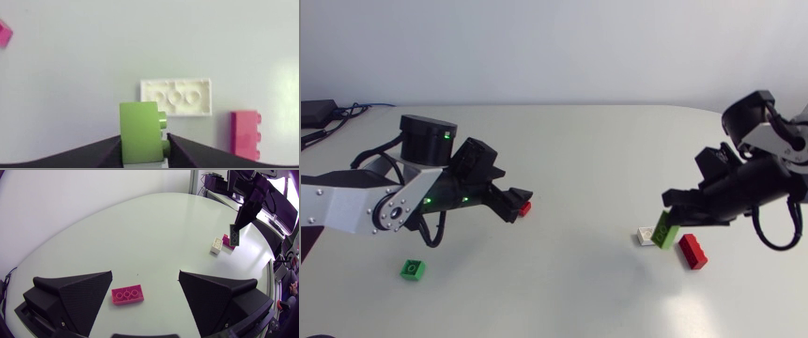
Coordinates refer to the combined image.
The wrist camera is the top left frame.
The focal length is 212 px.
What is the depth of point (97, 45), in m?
0.238
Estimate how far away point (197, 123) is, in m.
0.200
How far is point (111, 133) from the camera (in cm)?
22.1
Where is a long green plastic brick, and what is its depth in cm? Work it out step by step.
Location: (140, 133)
Opposite edges: (141, 102), (145, 162)
Span in pixels = √((145 − 141)² + (162 − 102)²) = 60 px
Actual span ≈ 3.4 cm
Depth = focal length × actual span ÷ span in pixels = 212 × 3.4 ÷ 60 = 12.0 cm
